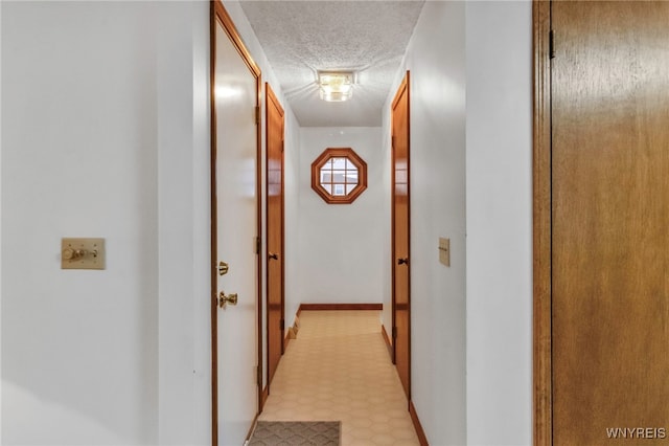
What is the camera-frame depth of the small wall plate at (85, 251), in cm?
147.8
